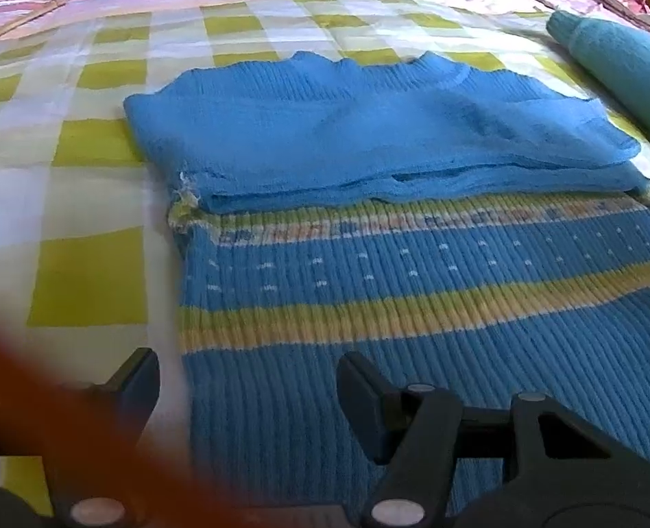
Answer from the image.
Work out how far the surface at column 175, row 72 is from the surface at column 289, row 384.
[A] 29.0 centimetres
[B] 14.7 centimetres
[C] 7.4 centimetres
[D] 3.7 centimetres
[A]
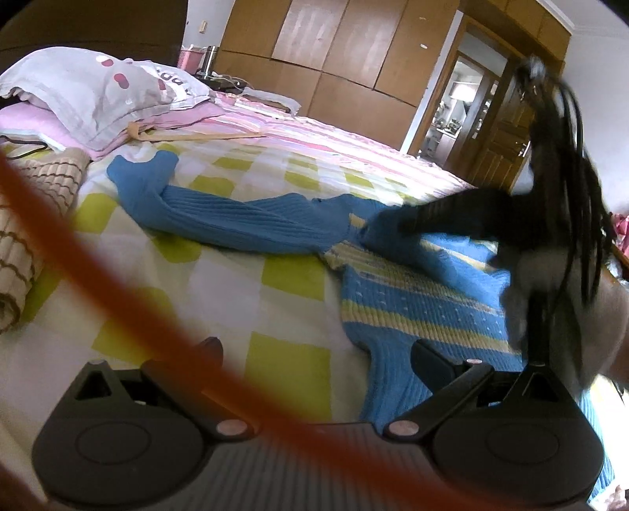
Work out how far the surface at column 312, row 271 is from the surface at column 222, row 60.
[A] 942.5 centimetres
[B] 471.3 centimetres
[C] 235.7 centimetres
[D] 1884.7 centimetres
[C]
